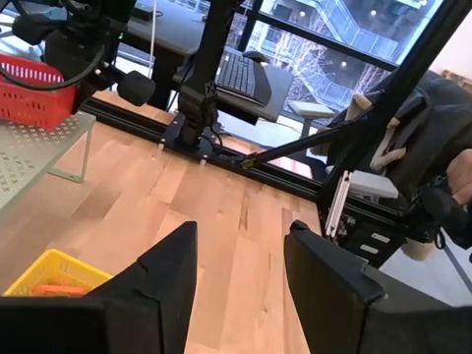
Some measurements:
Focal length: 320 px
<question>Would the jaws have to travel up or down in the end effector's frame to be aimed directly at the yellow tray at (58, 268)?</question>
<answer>down</answer>
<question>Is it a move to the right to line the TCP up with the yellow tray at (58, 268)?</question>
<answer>no</answer>
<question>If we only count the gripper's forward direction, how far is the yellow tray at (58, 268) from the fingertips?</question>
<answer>24.5 centimetres</answer>
